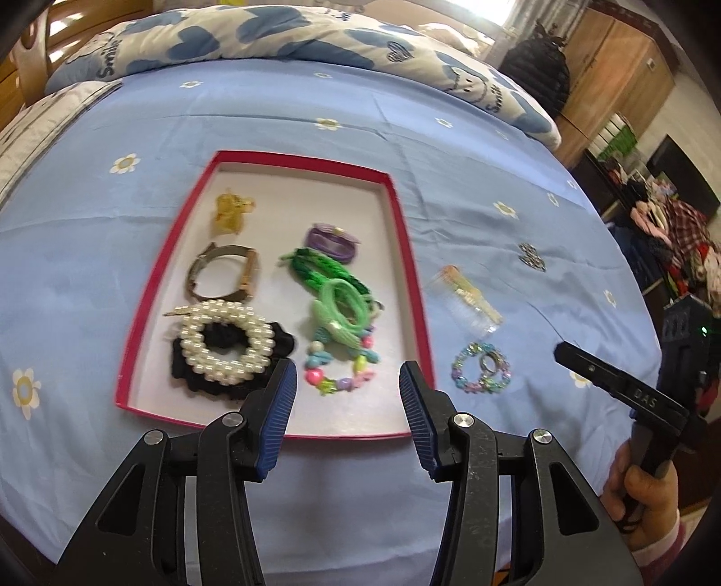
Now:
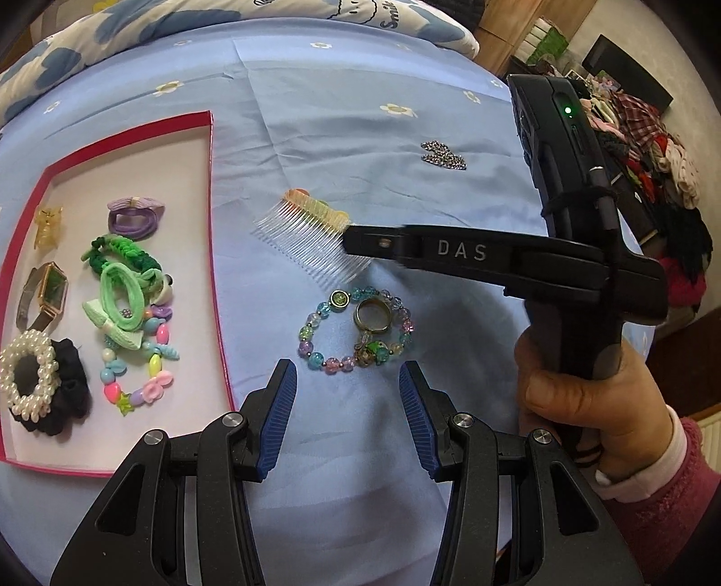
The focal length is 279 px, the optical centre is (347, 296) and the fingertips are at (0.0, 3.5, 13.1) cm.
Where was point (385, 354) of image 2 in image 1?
[495, 387]
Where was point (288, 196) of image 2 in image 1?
[448, 269]
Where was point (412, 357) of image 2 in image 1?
[506, 392]
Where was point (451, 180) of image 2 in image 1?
[536, 279]
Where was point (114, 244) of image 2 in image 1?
[320, 259]
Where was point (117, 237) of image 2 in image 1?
[322, 254]
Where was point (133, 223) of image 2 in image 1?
[328, 246]
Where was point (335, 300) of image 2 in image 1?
[472, 348]
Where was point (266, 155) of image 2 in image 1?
[425, 227]
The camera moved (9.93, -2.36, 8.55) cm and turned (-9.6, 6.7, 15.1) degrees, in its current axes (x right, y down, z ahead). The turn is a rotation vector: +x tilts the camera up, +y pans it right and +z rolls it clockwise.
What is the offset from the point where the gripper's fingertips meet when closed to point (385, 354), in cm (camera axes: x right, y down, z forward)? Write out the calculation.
In image 1: (495, 387)
Lens distortion: too large to triangulate
Estimated depth ≈ 15.9 cm
Right of the camera = (x - centre x) · depth / focal length = (385 - 347) · 15.9 / 279 = 2.2 cm
Down from the camera = (y - centre y) · depth / focal length = (354 - 296) · 15.9 / 279 = 3.3 cm
Offset = (right, down, depth) - fingertips = (2.2, 3.3, 15.9) - (0.0, 3.5, 13.1) = (2.2, -0.2, 2.8) cm
Between the fingers? no
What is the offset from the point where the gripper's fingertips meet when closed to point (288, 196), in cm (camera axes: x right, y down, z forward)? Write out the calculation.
In image 1: (448, 269)
Lens distortion: too large to triangulate
Estimated depth ≈ 19.5 cm
Right of the camera ≈ -4.5 cm
Down from the camera ≈ -7.5 cm
Offset = (right, down, depth) - fingertips = (-4.5, -7.5, 19.5) - (0.0, 3.5, 13.1) = (-4.5, -11.0, 6.4) cm
Between the fingers? no
